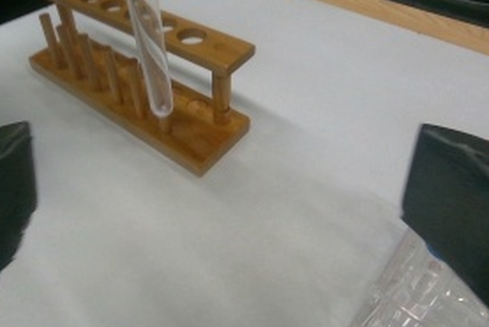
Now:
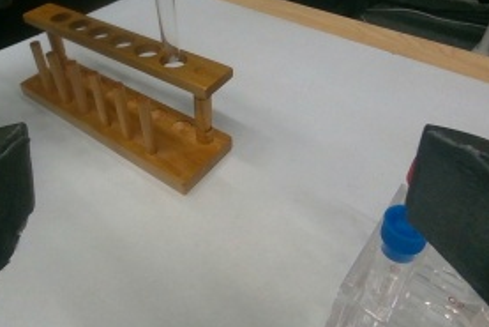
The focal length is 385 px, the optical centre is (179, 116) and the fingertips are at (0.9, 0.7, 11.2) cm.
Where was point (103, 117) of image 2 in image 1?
[115, 95]
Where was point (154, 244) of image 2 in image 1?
[169, 228]
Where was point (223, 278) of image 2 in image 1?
[241, 265]
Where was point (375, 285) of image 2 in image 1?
[411, 281]
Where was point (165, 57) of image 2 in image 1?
[182, 32]
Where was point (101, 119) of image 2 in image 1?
[113, 97]
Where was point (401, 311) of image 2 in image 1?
[438, 309]
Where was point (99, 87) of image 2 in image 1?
[112, 63]
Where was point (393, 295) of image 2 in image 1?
[433, 293]
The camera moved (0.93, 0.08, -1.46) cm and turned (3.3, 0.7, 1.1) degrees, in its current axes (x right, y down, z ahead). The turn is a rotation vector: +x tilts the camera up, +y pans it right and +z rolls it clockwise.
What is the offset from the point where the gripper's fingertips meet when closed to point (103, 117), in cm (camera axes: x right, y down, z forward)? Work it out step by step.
In image 1: (115, 95)
Lens distortion: small
Without the rotation = (115, 95) rotated by (-3.3, -0.7, -1.1) degrees = (110, 118)
Disparity in x = 110 - 103 = 7 px, too small to triangulate
Depth by eye ≈ 35.2 cm
Right of the camera = (x - centre x) × depth / focal length = (103 - 179) × 35.2 / 385 = -6.9 cm
Down from the camera = (y - centre y) × depth / focal length = (117 - 116) × 35.2 / 385 = 0.1 cm
Offset = (right, down, depth) - fingertips = (-6.9, 0.1, 35.2) - (0.9, 0.7, 11.2) = (-7.8, -0.6, 24.0) cm
Between the fingers? no
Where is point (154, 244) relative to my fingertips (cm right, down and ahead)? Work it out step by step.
In image 1: (169, 228)
Lens distortion: small
Without the rotation = (169, 228) rotated by (-3.3, -0.7, -1.1) degrees = (166, 253)
Disparity in x = 166 - 154 = 12 px
Pixels from centre = 166 - 179 = -13 px
Depth = (focal length × move right - pixels from centre × move ahead) / disparity = (385 × 0.93 - (-13) × (-1.46)) / 12 = (358.05 - 18.98) / 12 = 339.07 / 12 = 28.3 cm
Right of the camera = (x - centre x) × depth / focal length = (154 - 179) × 28.3 / 385 = -1.8 cm
Down from the camera = (y - centre y) × depth / focal length = (244 - 116) × 28.3 / 385 = 9.4 cm
Offset = (right, down, depth) - fingertips = (-1.8, 9.4, 28.3) - (0.9, 0.7, 11.2) = (-2.7, 8.7, 17.1) cm
Between the fingers? no
